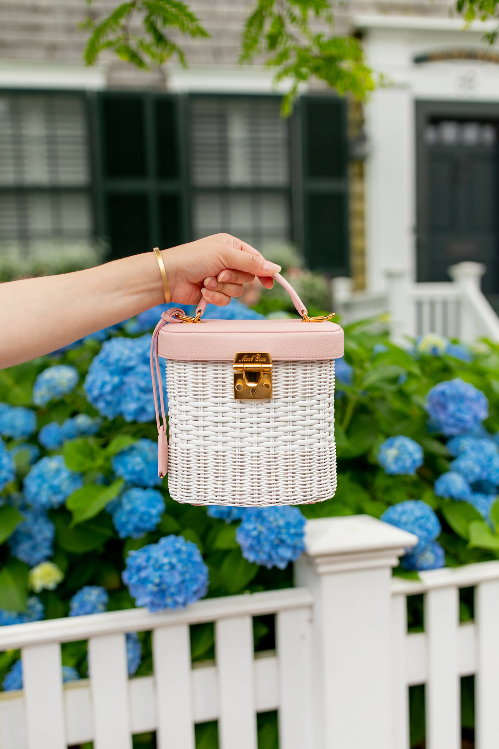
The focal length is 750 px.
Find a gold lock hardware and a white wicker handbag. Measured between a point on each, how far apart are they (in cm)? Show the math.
Gold lock hardware: pixel (253, 375), depth ≈ 78.9 cm
White wicker handbag: pixel (247, 407), depth ≈ 80.2 cm
Offset across the image ≈ 3.4 cm
Depth offset = 80.2 - 78.9 = 1.3 cm
Distance = √(offset across the image² + depth offset²) = √(3.4² + 1.3²) = 3.6 cm
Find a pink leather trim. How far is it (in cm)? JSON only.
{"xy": [251, 340], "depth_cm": 78.1}
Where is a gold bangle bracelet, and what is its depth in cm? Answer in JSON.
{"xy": [162, 273], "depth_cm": 86.7}
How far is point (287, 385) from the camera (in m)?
0.80
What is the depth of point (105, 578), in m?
1.14
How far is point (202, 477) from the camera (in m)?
0.82
